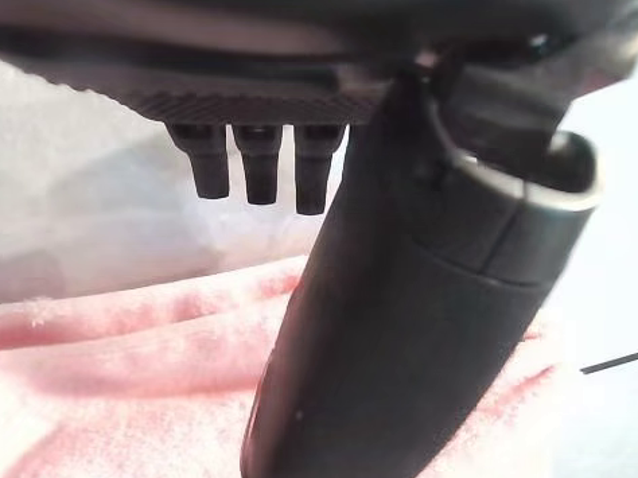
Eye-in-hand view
### Which one is closer up, the point at column 179, row 407 or the point at column 186, row 225?
Between the point at column 186, row 225 and the point at column 179, row 407, the nearer to the camera turns out to be the point at column 179, row 407.

### How far away does the point at column 24, row 298 sit from the point where this was shot? Answer in cm.
The point at column 24, row 298 is at a depth of 21.9 centimeters.

### Estimate how far from the lens the point at column 368, row 449 is. Answer in cm.
The range from the camera to the point at column 368, row 449 is 6.7 centimeters.

### How far does the camera sit from the point at column 30, row 438? Answer in cm.
The camera depth at the point at column 30, row 438 is 17.1 centimeters.

### What's the depth to the point at column 98, row 334? Answer in cm.
Seen from the camera, the point at column 98, row 334 lies at a depth of 16.7 centimeters.

